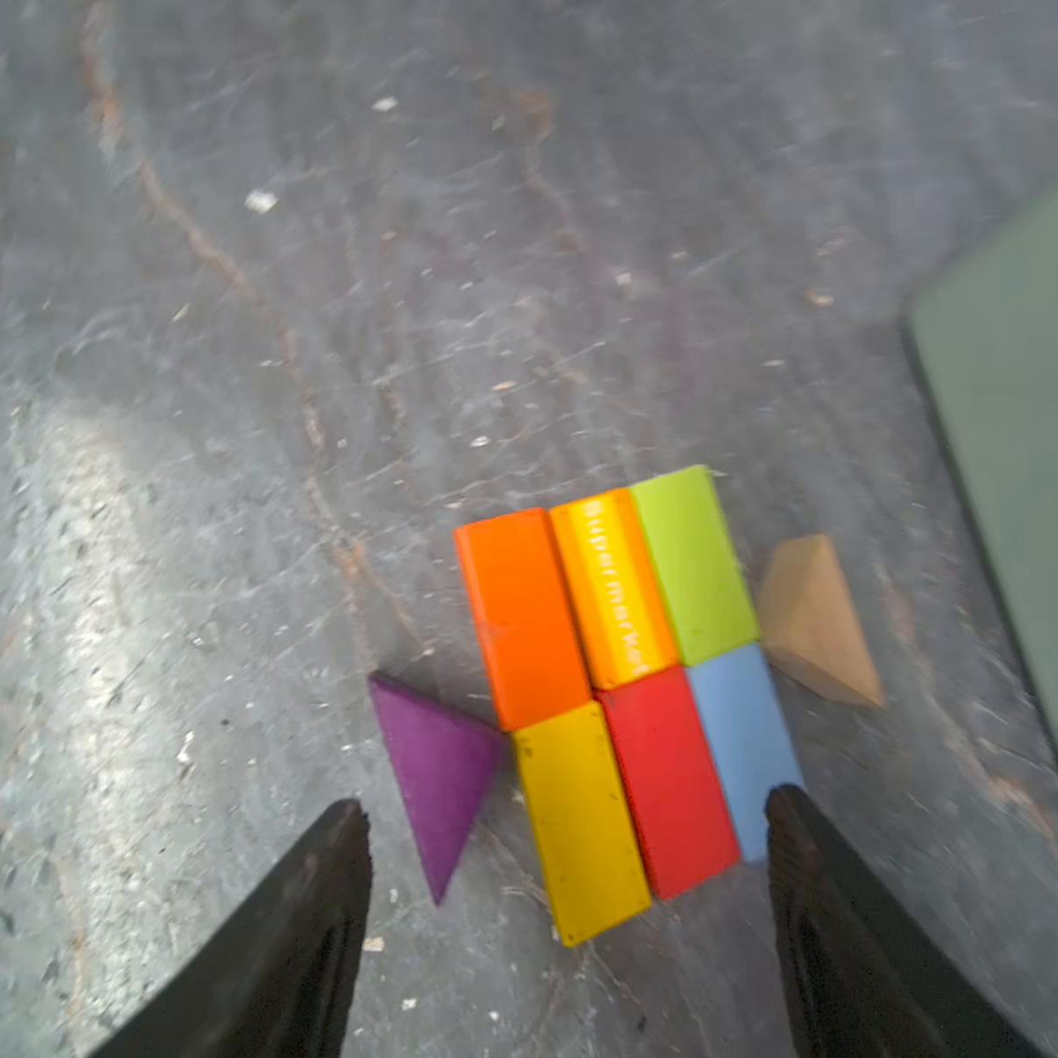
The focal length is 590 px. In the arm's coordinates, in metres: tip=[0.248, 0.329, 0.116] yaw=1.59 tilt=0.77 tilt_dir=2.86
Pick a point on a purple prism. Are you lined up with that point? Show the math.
Purple prism: pixel (444, 747)
Spot straight below the gripper: (490, 780)
Error right in the picture ≈ -0.013 m
Error up in the picture ≈ 0.008 m
Picture right, in the arm's axes = (cos(yaw), sin(yaw)) = (cos(1.59), sin(1.59)) = (-0.019, 1.000)
Picture up, in the arm's axes = (-sin(yaw), cos(yaw)) = (-1.000, -0.019)
Move = error right × picture right + error up × picture up = -0.013 × (-0.019, 1.000) + 0.008 × (-1.000, -0.019) = (-0.008, -0.013) m
Goal = tip + move = (0.248, 0.329) + (-0.008, -0.013) = (0.240, 0.316) m
Length of the move = √((-0.008)² + (-0.013)²) = 0.015 m
Lined up (within 0.02 m)? 0.015 < 0.02, so yes
